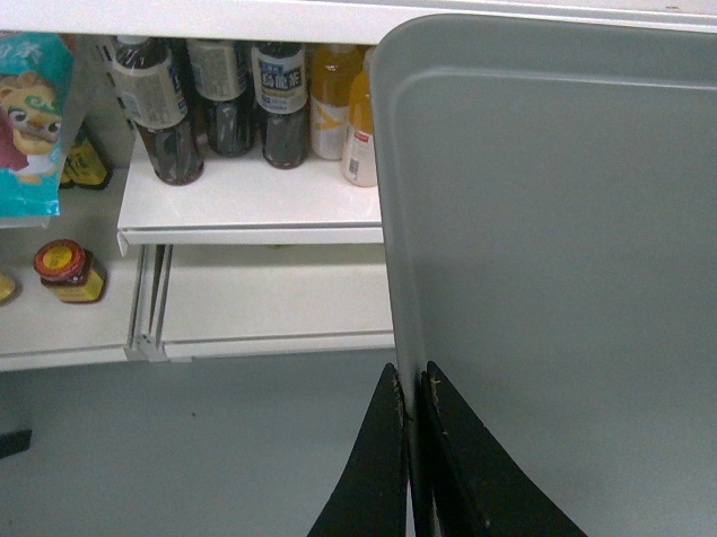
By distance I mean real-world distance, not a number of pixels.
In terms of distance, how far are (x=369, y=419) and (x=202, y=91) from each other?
0.575m

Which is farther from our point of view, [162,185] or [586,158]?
[162,185]

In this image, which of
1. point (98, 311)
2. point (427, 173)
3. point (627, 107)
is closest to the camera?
point (427, 173)

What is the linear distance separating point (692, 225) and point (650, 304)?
0.039m

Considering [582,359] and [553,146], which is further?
[553,146]

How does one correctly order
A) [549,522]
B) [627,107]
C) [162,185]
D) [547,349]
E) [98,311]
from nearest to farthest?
[549,522] → [547,349] → [627,107] → [162,185] → [98,311]

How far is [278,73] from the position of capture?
0.519m

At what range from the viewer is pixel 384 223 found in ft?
0.398

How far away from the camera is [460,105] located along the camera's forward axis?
0.495 feet

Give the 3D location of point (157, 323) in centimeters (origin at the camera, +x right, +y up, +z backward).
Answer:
(-35.5, -9.7, -80.5)

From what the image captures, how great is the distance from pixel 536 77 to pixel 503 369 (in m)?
0.112

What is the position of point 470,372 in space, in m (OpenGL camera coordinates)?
(0.025, -0.024, -0.103)

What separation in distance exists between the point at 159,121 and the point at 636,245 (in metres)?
0.533

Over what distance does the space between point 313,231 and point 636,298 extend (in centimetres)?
52.0

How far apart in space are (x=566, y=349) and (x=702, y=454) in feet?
0.123

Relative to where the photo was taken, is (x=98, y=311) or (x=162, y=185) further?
(x=98, y=311)

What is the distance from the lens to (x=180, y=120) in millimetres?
546

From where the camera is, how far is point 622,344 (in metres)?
0.114

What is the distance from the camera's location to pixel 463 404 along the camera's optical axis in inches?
3.21

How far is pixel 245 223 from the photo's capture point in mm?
607

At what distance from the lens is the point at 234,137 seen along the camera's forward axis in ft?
2.058

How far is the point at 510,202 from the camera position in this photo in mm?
133

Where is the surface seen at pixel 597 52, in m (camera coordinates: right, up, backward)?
(0.085, 0.077, -0.161)
